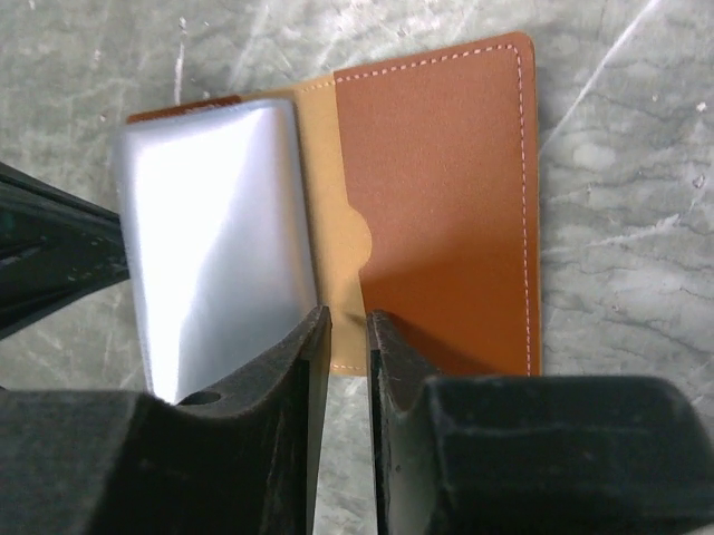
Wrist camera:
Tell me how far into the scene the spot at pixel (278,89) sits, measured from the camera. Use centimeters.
15.4 cm, roughly.
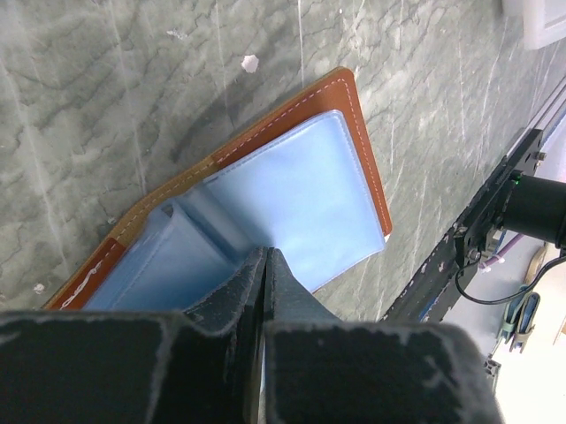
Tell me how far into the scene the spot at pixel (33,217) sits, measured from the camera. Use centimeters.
9.8 cm, roughly.
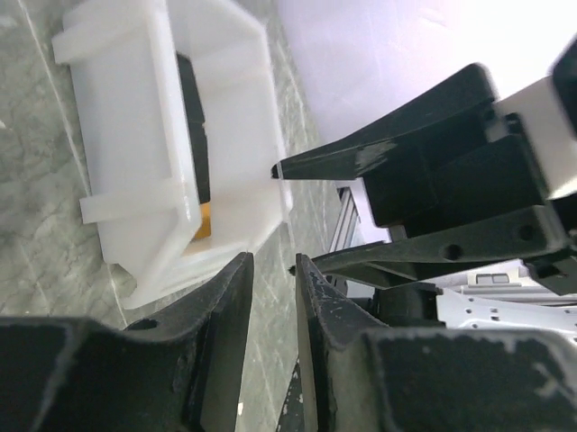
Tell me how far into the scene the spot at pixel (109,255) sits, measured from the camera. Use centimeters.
20.4 cm, roughly.
